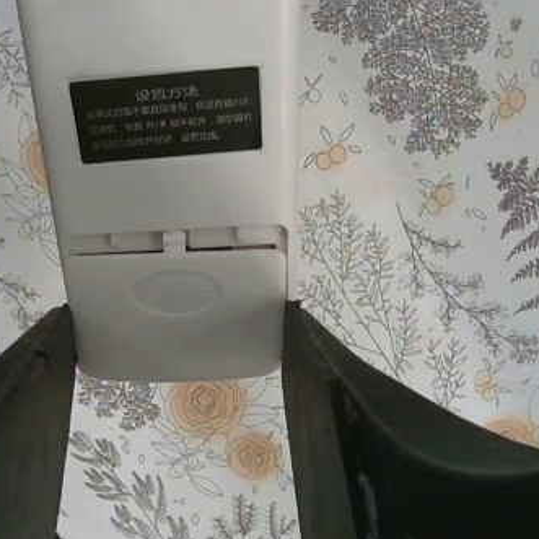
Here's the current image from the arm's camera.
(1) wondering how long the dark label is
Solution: 3.6 cm
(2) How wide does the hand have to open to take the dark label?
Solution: 1.6 cm
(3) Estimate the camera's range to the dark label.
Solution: 12.6 cm
